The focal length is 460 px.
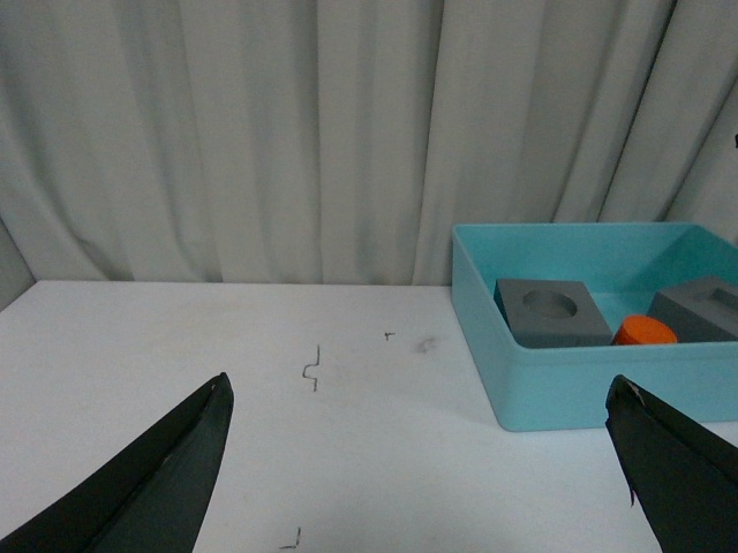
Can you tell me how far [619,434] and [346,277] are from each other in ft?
1.711

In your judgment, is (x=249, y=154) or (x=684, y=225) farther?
(x=684, y=225)

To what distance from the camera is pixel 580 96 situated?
486 mm

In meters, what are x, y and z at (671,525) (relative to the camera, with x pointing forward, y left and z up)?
(0.082, -0.055, -0.044)

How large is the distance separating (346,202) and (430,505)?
0.332 meters

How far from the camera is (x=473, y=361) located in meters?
0.491

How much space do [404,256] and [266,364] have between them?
0.727 feet

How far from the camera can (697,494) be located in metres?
0.076

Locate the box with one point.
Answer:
(577, 381)

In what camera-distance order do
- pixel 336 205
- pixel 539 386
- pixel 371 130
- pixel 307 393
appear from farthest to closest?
pixel 336 205 → pixel 371 130 → pixel 307 393 → pixel 539 386

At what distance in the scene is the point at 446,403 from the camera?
439 millimetres

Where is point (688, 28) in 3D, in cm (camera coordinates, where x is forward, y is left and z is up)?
(44.2, -31.0, 24.7)

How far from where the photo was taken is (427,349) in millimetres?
506

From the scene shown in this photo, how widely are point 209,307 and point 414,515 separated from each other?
13.90 inches

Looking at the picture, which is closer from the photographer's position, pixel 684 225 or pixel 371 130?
pixel 371 130

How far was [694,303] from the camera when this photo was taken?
1.472 ft

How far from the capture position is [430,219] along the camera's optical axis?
1.800 ft

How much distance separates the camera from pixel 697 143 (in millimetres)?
513
